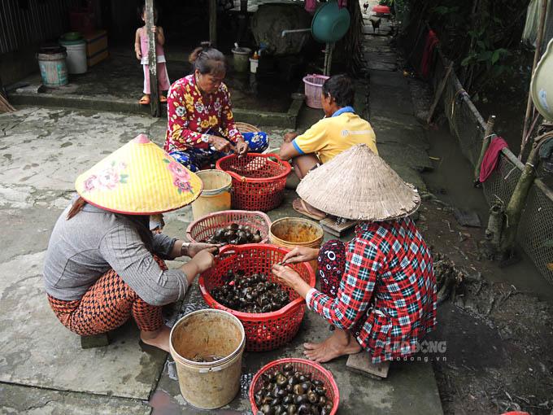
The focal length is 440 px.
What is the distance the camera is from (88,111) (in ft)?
21.7

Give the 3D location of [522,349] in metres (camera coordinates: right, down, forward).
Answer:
(1.78, 1.02, 3.17)

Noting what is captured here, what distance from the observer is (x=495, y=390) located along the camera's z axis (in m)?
2.79

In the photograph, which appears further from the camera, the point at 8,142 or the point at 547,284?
the point at 8,142

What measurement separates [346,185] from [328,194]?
99 millimetres

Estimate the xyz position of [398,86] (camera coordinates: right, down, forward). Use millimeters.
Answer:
(2625, -2607, 9492)

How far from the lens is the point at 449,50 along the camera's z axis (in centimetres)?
850

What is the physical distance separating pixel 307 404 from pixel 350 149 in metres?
1.29

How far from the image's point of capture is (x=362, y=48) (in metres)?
11.8

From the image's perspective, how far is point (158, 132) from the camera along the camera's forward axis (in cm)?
606

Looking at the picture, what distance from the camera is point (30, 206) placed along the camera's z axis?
4.13 m

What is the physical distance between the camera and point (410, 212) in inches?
84.0

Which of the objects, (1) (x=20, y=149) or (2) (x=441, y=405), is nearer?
(2) (x=441, y=405)

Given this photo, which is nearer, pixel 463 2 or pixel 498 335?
pixel 498 335

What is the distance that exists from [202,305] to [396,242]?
4.81ft

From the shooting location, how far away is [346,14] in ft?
23.2

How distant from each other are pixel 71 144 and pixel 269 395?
14.9 feet

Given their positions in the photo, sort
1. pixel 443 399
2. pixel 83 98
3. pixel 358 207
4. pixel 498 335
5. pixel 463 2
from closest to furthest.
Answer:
pixel 358 207 → pixel 443 399 → pixel 498 335 → pixel 83 98 → pixel 463 2

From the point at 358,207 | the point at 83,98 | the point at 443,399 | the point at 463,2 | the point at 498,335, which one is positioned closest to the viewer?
the point at 358,207

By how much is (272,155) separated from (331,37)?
12.1ft

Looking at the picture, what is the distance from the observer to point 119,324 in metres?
2.52

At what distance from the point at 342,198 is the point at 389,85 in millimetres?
8061

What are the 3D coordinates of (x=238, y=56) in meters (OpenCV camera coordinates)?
(-0.71, -2.82, 8.22)
